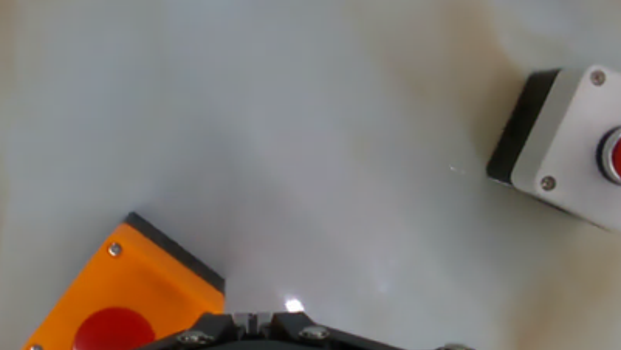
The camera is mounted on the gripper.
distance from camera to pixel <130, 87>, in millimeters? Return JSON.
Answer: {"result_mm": 404}
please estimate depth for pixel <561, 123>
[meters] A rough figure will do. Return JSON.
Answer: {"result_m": 0.37}
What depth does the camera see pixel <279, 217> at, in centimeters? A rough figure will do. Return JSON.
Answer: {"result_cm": 42}
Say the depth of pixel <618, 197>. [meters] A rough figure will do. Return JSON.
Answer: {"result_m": 0.37}
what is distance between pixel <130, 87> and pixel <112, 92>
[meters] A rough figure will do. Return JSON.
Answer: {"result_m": 0.01}
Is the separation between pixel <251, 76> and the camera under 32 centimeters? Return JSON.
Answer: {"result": false}
